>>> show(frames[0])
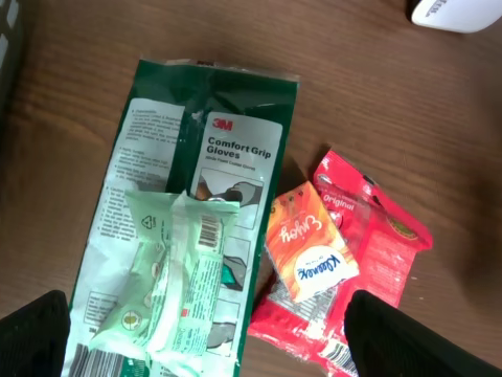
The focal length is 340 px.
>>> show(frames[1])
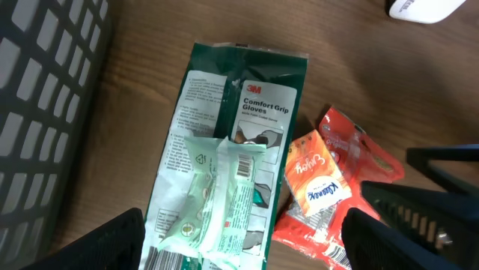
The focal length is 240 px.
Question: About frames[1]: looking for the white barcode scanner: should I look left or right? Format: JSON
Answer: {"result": "right"}

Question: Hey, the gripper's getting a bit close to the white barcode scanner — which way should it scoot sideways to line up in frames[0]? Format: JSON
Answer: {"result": "right"}

